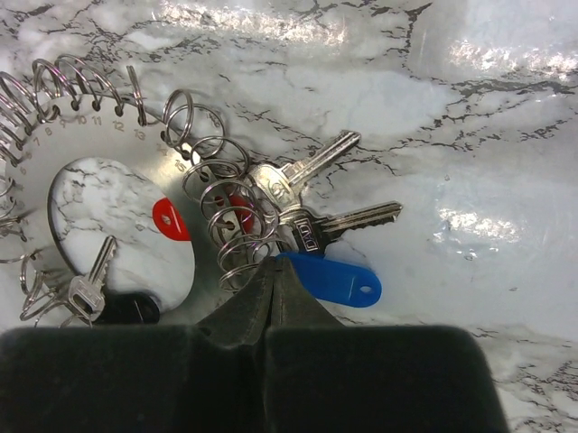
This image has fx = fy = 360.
Exchanging the silver key at pixel x=313, y=232 with the red tag at pixel x=167, y=220, does the silver key at pixel x=313, y=232 travel toward the image's right or left side?
Left.
If you cropped inward from the left edge of this photo, which would be cut off first, the red tag at pixel x=167, y=220 or the silver key at pixel x=313, y=232?
The red tag.
